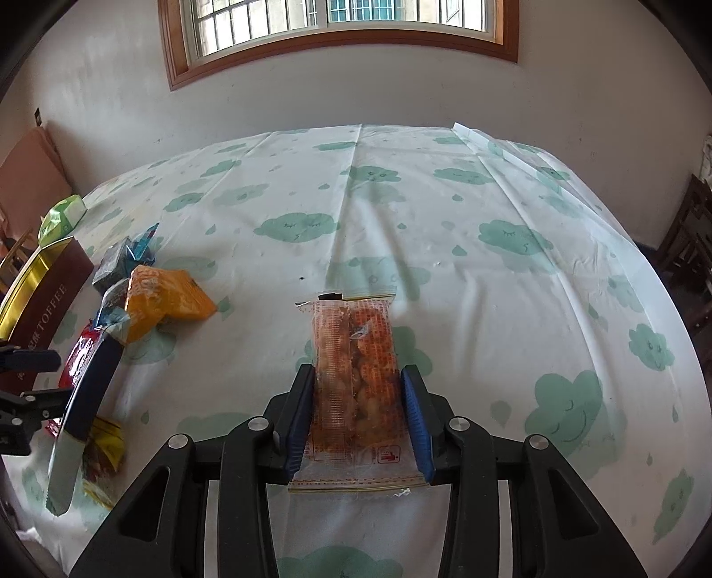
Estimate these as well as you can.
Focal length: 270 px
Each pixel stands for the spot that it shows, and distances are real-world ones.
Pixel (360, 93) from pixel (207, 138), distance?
76.7 cm
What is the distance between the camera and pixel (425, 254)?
18.7 cm
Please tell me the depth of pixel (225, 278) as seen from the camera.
18.3 cm
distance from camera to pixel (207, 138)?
102.1 cm
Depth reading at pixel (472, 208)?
22.9 cm
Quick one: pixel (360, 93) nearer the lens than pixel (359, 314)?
no
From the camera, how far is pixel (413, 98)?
84.3 cm
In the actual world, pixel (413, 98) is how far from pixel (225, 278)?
106.9 cm
